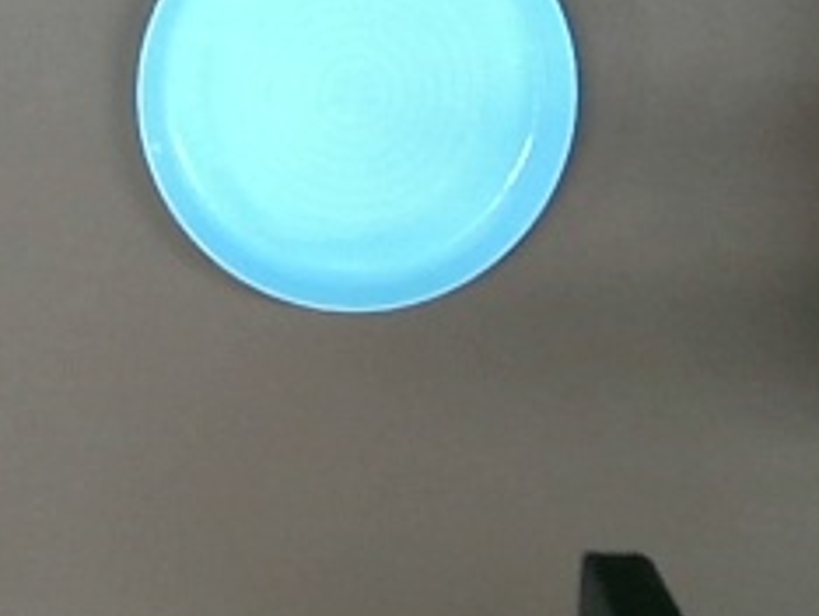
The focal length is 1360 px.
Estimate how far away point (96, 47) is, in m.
0.591
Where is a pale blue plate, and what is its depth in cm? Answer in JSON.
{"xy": [358, 85], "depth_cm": 58.7}
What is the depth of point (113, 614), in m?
0.616
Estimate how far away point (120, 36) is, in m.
0.591
